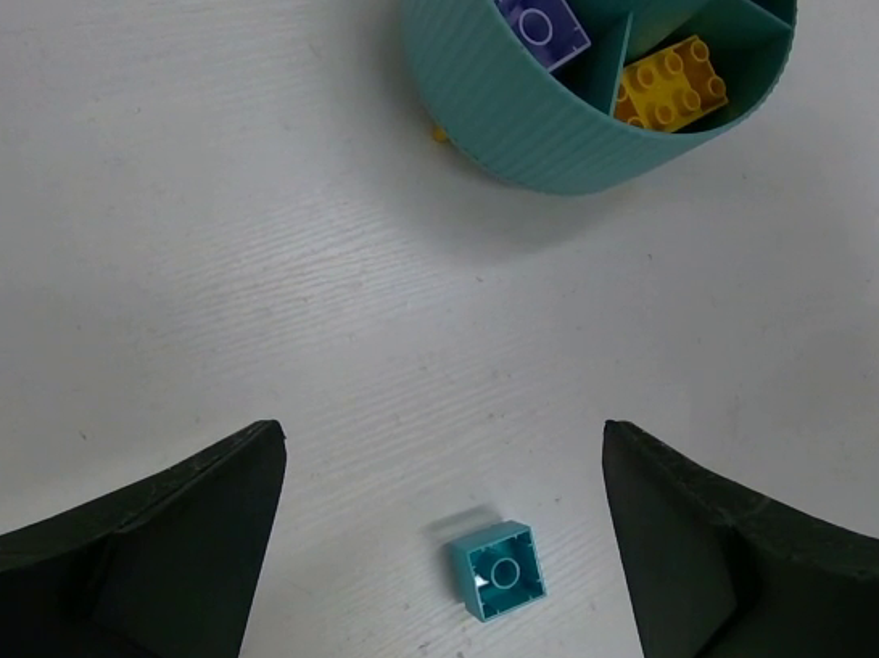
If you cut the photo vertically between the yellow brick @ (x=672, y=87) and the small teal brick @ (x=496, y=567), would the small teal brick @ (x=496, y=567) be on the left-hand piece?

yes

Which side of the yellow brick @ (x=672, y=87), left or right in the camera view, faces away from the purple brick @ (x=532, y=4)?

right

